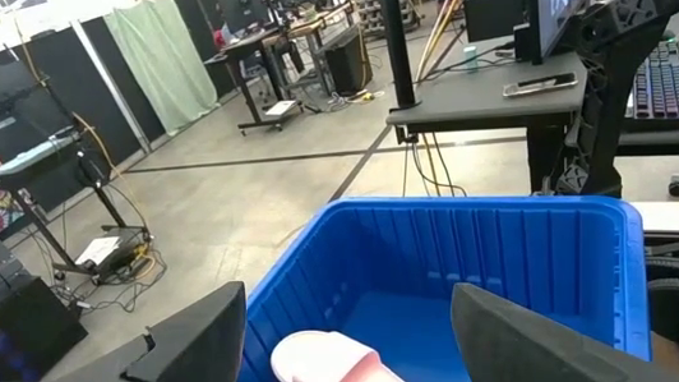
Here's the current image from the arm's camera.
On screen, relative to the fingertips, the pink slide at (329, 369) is lower.
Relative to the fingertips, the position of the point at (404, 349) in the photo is lower.
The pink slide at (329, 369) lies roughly 439 millimetres from the fingertips.
